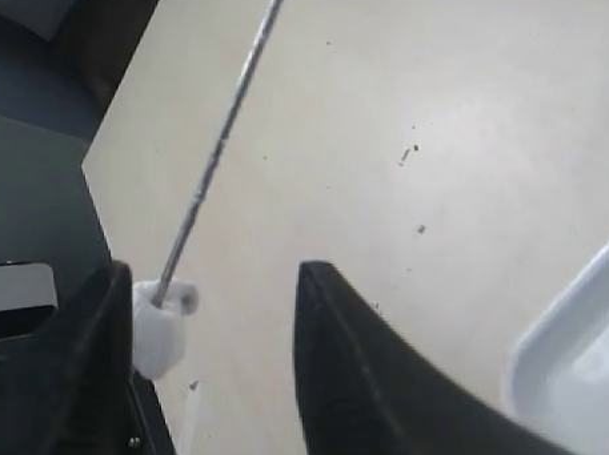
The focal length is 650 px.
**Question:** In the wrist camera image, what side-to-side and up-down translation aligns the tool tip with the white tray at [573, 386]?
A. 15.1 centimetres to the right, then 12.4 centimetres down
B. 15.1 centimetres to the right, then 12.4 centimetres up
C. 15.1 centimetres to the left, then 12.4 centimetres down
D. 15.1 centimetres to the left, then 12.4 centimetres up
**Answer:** A

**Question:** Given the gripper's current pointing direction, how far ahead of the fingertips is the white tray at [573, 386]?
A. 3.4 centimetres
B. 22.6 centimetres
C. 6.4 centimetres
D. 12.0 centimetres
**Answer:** D

